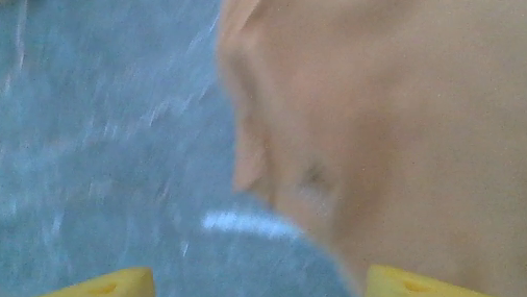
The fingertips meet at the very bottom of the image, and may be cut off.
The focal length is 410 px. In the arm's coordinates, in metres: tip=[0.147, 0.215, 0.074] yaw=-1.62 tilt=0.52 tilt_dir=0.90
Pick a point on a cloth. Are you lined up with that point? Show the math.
Cloth: pixel (402, 41)
Spot straight below the gripper: (331, 203)
Gap right in the image ≈ 0.021 m
Gap up in the image ≈ 0.057 m
Image right, in the arm's axes = (cos(yaw), sin(yaw)) = (cos(-1.62), sin(-1.62)) = (-0.049, -0.999)
Image up, in the arm's axes = (-sin(yaw), cos(yaw)) = (0.999, -0.049)
Move = gap right * image right + gap up * image up = 0.021 * (-0.049, -0.999) + 0.057 * (0.999, -0.049) = (0.056, -0.024) m
New position = tip + move = (0.147, 0.215) + (0.056, -0.024) = (0.203, 0.191) m
Distance to move = sqrt(0.056^2 + (-0.024)^2) = 0.061 m
Lined up (within 0.02 m)? 0.061 >= 0.02, so no
